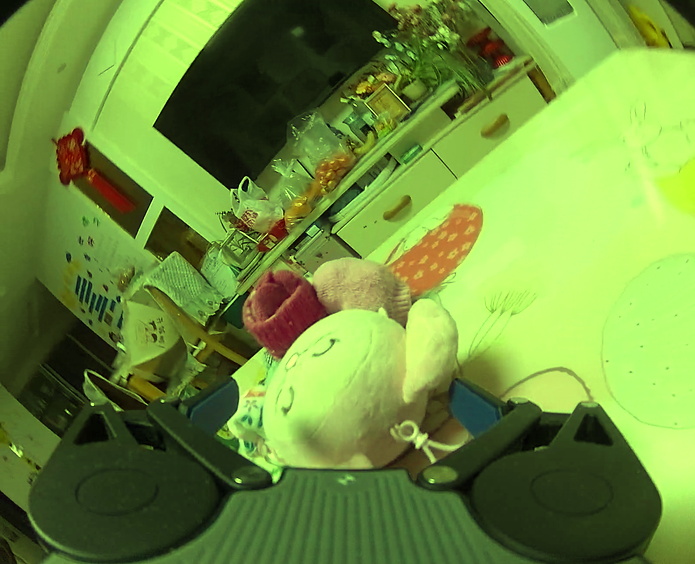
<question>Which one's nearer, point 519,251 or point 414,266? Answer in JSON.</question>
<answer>{"result": "point 519,251"}</answer>
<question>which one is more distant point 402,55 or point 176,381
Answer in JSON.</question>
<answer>{"result": "point 176,381"}</answer>
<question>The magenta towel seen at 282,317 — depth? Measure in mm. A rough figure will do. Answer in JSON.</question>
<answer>{"result_mm": 189}</answer>
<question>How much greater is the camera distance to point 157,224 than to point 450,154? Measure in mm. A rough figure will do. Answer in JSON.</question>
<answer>{"result_mm": 544}</answer>
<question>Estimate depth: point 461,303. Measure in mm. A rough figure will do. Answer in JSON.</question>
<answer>{"result_mm": 225}</answer>
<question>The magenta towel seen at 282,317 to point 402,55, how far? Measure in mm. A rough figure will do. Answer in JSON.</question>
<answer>{"result_mm": 1316}</answer>
